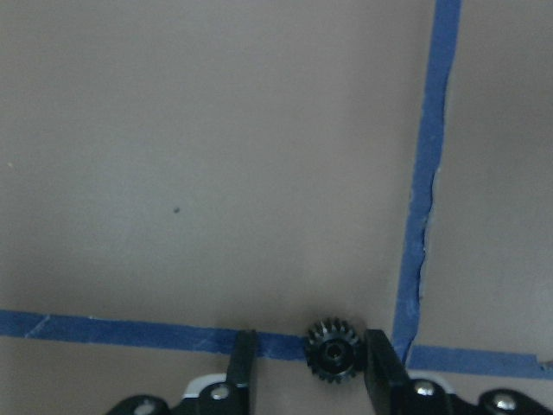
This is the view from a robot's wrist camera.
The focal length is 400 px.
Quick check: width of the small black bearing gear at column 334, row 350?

Approximately 2.1 cm.

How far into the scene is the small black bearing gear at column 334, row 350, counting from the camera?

Approximately 14.8 cm.

